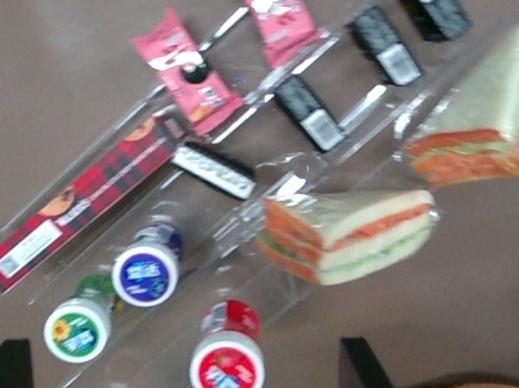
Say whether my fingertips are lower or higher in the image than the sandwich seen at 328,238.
lower
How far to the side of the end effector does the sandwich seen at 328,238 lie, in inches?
right 3.1 in
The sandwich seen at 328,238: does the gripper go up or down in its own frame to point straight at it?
down
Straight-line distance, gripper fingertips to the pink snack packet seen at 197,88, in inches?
15.5 in
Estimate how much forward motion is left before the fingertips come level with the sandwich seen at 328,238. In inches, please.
7.5 in
